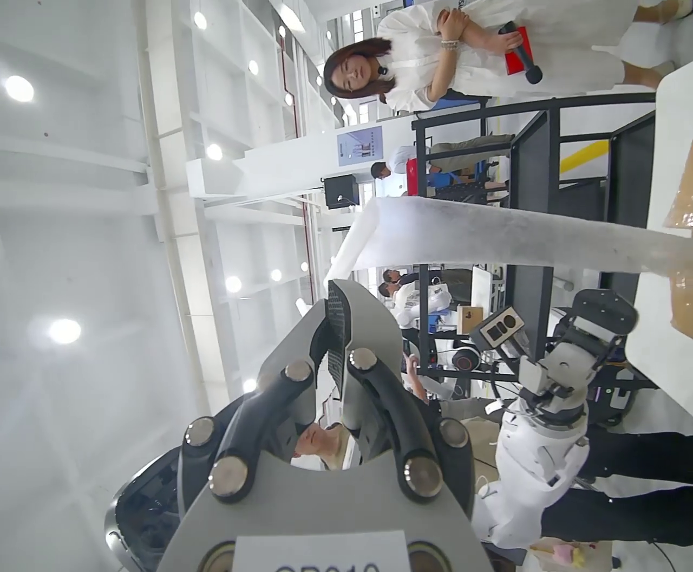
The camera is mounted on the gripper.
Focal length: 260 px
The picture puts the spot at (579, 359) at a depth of 27.0 cm.
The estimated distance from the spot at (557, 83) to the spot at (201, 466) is 148.7 cm.
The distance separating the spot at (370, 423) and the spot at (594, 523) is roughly 97.5 cm.
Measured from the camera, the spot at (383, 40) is 100.5 cm away.
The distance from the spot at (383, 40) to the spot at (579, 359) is 131.4 cm.
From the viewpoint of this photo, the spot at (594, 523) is 57.5 cm away.
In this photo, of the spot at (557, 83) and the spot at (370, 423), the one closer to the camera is the spot at (370, 423).
